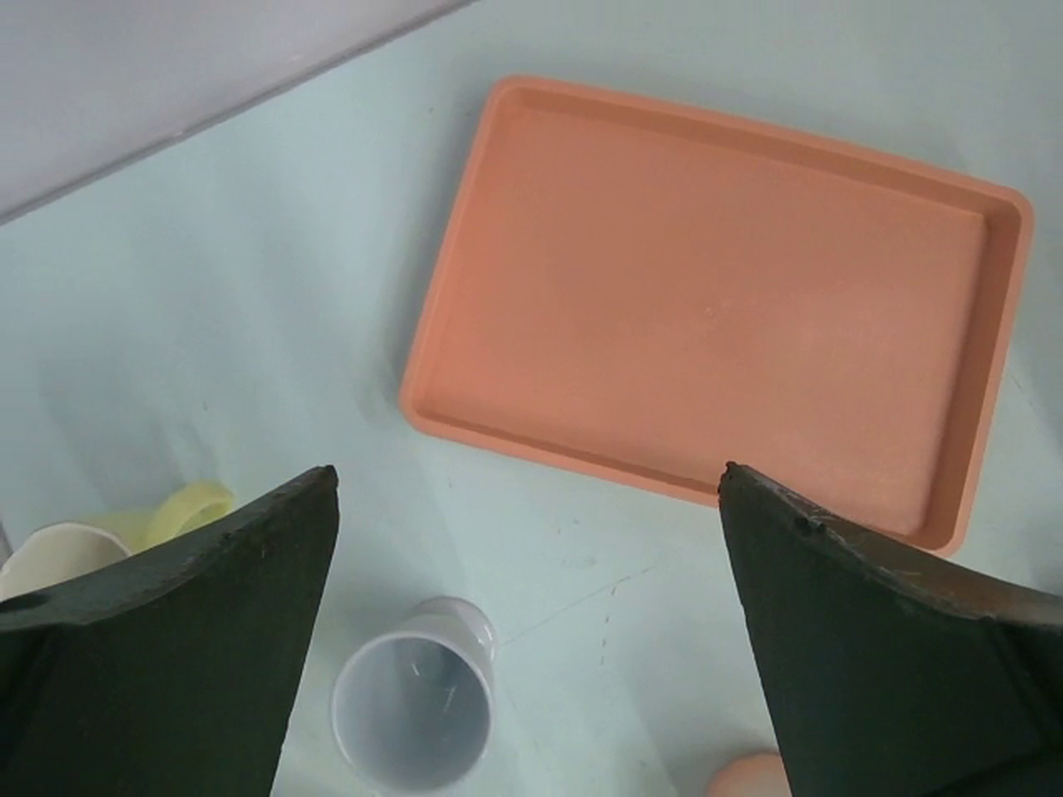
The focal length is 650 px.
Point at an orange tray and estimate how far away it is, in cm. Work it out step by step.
Location: (676, 291)
Opposite edges: (444, 243), (998, 377)
Span in pixels = √((998 - 444)² + (377 - 243)²) = 570 px
True span ≈ 34.0 cm
Depth = focal length × true span / span in pixels = 650 × 34.0 / 570 = 38.8 cm
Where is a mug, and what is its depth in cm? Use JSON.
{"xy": [411, 696], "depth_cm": 38.9}
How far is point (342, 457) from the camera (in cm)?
42.9
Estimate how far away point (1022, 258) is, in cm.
38.1
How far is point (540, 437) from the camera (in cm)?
40.6
